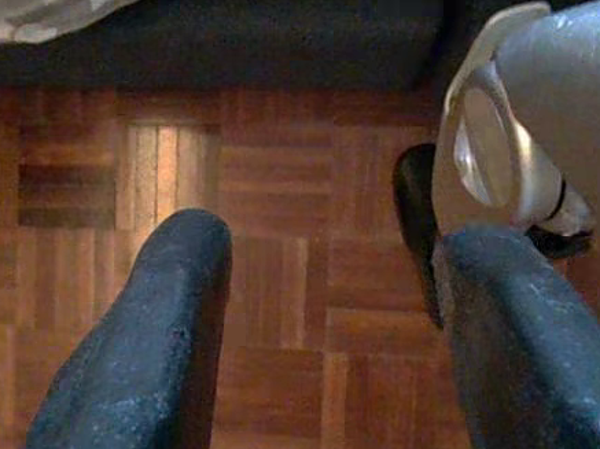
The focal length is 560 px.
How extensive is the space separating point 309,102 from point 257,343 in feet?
0.964

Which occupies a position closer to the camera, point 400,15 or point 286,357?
point 400,15

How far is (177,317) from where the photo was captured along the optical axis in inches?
2.59

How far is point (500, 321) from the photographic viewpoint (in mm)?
73

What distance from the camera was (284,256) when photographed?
662 mm

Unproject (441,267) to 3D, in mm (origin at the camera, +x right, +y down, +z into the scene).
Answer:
(26, 8, 102)

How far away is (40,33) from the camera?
368 millimetres

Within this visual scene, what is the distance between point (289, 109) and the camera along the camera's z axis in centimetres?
64.8

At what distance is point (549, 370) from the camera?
0.203ft

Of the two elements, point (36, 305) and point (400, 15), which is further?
point (36, 305)

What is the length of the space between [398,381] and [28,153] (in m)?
0.533

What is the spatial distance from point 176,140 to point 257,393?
12.62 inches

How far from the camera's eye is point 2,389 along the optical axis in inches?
28.03

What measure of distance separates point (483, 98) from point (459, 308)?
0.177m

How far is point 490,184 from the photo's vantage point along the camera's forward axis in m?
0.251

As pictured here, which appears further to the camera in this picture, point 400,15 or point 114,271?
point 114,271

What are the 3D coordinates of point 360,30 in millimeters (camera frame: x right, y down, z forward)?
(41, -135, 385)

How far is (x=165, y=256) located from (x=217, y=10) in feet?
1.105

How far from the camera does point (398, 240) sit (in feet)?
2.121

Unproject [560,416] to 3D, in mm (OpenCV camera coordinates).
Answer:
(27, 20, 58)

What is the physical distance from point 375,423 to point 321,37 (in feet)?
1.521

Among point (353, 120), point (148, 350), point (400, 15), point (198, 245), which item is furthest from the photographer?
point (353, 120)

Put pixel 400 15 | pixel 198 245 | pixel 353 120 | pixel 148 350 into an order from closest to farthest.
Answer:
pixel 148 350
pixel 198 245
pixel 400 15
pixel 353 120
